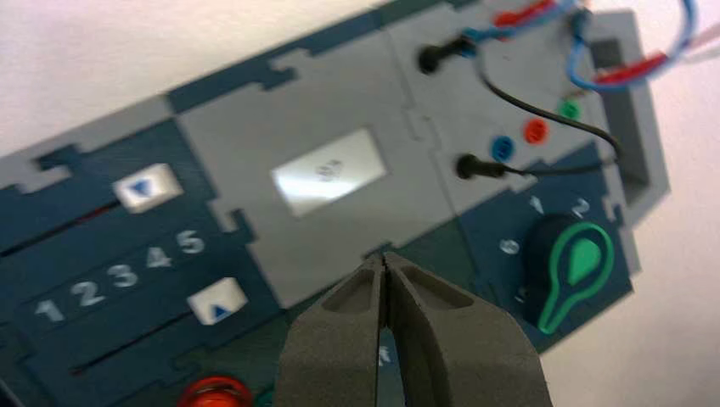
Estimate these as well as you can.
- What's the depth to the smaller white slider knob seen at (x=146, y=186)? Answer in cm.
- 13.5 centimetres
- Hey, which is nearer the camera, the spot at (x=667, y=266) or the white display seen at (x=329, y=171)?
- the white display seen at (x=329, y=171)
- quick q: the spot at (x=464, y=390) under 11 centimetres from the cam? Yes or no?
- yes
